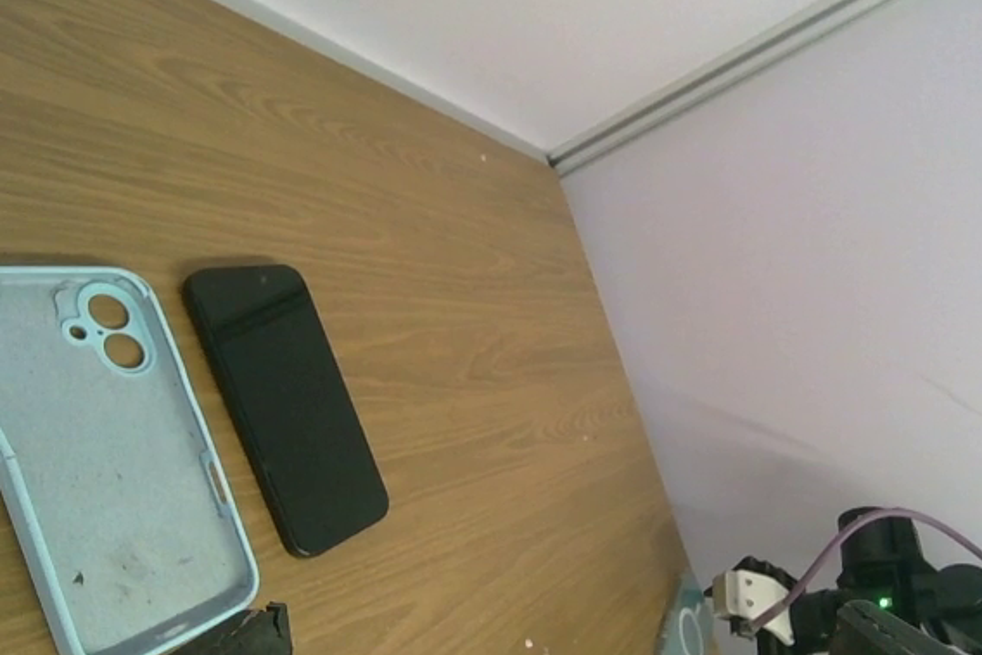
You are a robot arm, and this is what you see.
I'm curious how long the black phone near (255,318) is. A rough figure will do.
Around 15 cm long.
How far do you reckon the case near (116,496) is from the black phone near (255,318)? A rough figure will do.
I get 11 cm.
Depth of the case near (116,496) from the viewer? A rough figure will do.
Maybe 26 cm.
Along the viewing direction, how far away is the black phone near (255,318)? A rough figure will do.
Depth: 33 cm.
